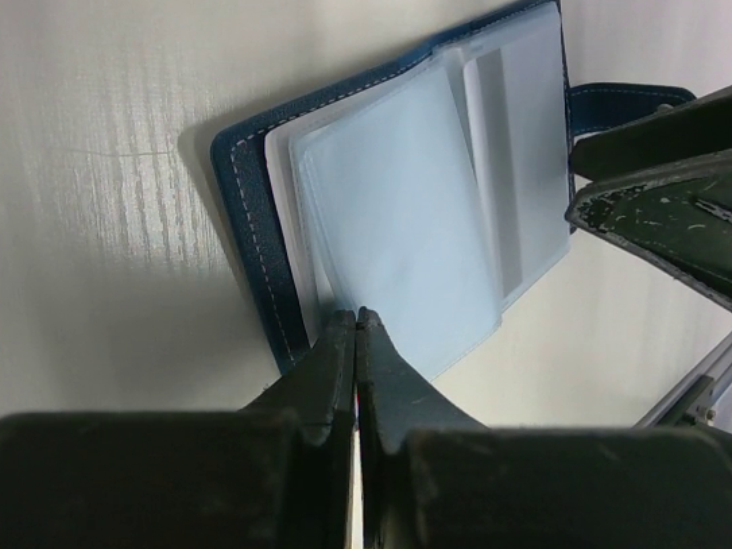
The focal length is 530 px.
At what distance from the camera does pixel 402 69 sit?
14.8 cm

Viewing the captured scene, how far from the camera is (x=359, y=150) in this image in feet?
0.462

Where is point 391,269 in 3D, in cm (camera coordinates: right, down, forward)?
(0.8, -0.2, 15.9)

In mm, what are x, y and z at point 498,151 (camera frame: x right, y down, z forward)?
(46, -43, 183)

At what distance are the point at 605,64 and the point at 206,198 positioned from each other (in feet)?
0.676

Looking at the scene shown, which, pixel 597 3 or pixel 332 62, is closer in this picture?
pixel 332 62

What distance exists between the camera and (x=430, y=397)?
87 millimetres

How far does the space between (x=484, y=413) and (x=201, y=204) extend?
16.4 cm

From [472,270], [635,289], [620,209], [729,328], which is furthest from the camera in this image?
[729,328]

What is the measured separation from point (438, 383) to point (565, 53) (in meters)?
0.143

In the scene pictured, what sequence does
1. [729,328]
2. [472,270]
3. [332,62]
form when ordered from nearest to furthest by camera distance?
[332,62]
[472,270]
[729,328]

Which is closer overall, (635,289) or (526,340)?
(526,340)

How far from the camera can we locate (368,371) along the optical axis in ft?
0.321

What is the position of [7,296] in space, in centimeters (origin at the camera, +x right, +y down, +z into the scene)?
(-6.7, 0.4, 9.6)

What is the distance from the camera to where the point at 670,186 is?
0.156 meters

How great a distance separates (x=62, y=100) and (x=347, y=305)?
0.282 ft

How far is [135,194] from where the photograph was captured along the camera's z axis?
0.108 meters

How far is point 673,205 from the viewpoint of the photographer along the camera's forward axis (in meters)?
0.158

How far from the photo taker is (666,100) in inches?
8.06

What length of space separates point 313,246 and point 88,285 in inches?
2.14

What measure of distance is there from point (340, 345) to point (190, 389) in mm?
42

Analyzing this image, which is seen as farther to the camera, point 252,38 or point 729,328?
point 729,328

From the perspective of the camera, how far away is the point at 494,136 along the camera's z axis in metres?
0.179
